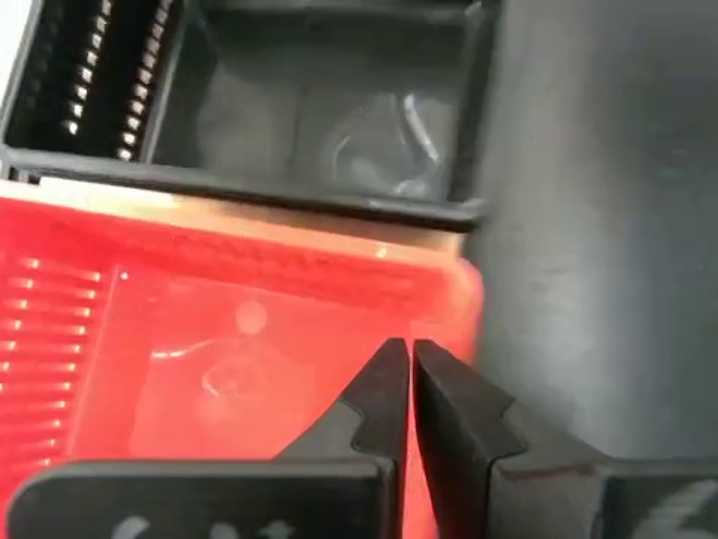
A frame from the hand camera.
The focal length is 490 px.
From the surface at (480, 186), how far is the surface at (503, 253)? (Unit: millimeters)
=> 34 mm
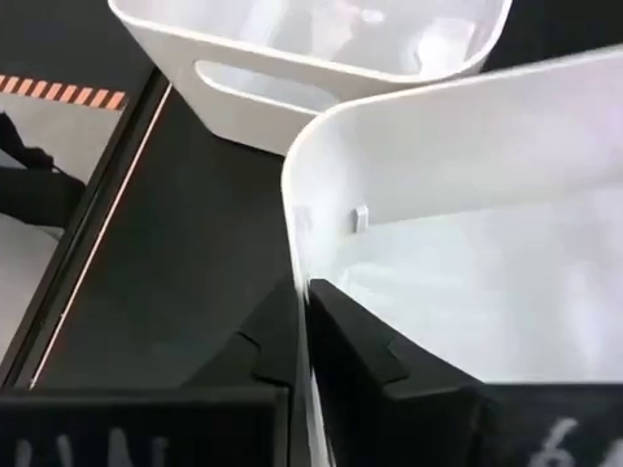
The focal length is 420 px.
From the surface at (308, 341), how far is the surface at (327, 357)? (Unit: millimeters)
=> 15 mm
